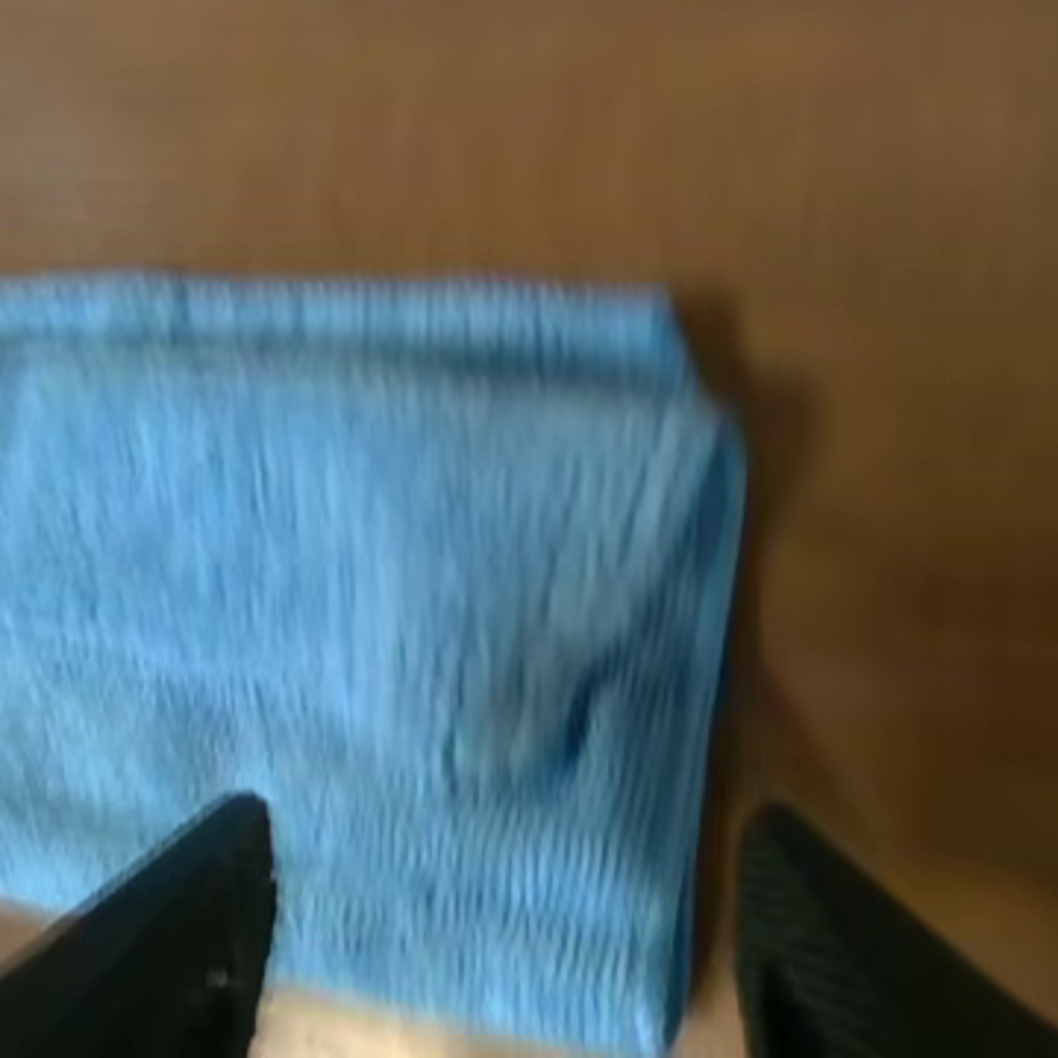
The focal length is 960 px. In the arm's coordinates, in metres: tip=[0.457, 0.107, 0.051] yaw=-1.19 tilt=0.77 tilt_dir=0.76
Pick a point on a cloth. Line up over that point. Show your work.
Cloth: at (104, 548)
Going straight down, the gripper lands at: (594, 855)
Error right in the image ≈ -0.092 m
Error up in the image ≈ 0.051 m
Image right, in the arm's axes = (cos(yaw), sin(yaw)) = (cos(-1.19), sin(-1.19)) = (0.372, -0.928)
Image up, in the arm's axes = (-sin(yaw), cos(yaw)) = (0.928, 0.372)
Move = error right · image right + error up · image up = -0.092 · (0.372, -0.928) + 0.051 · (0.928, 0.372) = (0.013, 0.104) m
New position = tip + move = (0.457, 0.107) + (0.013, 0.104) = (0.470, 0.211) m
Distance to move = √(0.013² + 0.104²) = 0.105 m
Lined up to begin with (within 0.02 m)? 0.105 ≥ 0.02, so no
